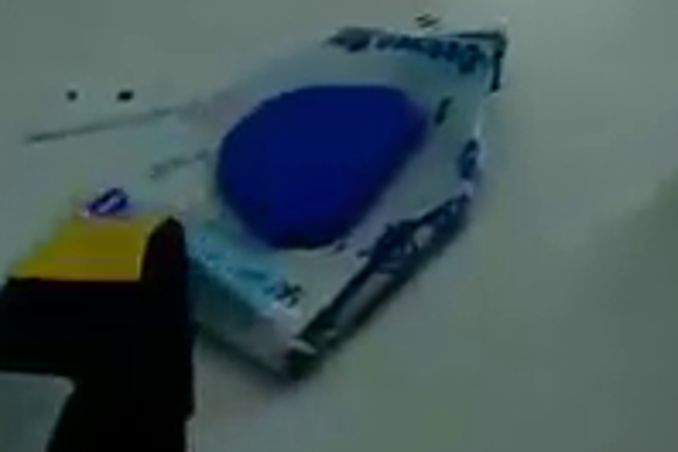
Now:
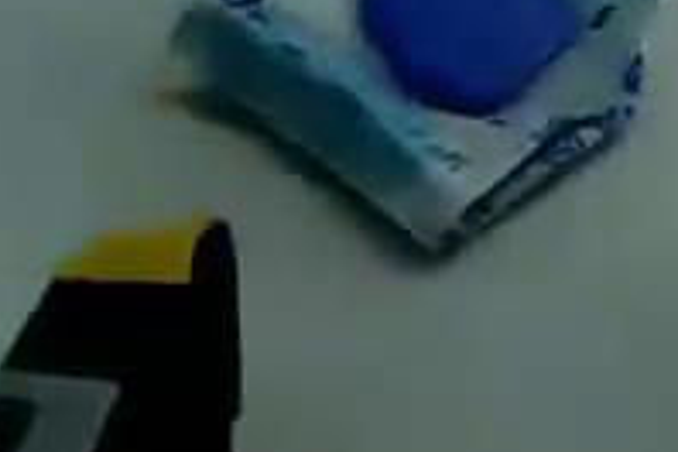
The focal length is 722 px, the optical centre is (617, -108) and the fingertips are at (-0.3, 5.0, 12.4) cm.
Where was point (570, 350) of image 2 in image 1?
[415, 428]
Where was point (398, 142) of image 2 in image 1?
[239, 293]
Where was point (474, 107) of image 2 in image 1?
[321, 237]
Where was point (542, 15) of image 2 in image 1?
[382, 128]
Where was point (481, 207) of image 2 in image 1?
[321, 326]
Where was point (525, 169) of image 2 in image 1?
[361, 283]
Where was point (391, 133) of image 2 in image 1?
[233, 287]
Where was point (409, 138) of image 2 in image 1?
[250, 287]
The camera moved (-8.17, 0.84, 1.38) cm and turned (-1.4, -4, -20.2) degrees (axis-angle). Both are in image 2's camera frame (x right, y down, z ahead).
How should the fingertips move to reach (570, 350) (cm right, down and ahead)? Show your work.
Same point in image 1: (415, 428)
Lens distortion: too large to triangulate
Depth by eye ~ 15.0 cm
Right of the camera ~ -1.1 cm
Down from the camera ~ 11.2 cm
From the fingertips = (right, down, depth) - fingertips = (-1.1, 11.2, 15.0) - (-0.3, 5.0, 12.4) = (-0.8, 6.2, 2.6) cm
Between the fingers? no
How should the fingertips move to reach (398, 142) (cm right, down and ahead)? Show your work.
Same point in image 1: (239, 293)
Lens distortion: too large to triangulate
Depth by eye ~ 17.7 cm
Right of the camera ~ -5.8 cm
Down from the camera ~ 6.6 cm
From the fingertips = (right, down, depth) - fingertips = (-5.8, 6.6, 17.7) - (-0.3, 5.0, 12.4) = (-5.5, 1.6, 5.3) cm
Between the fingers? no
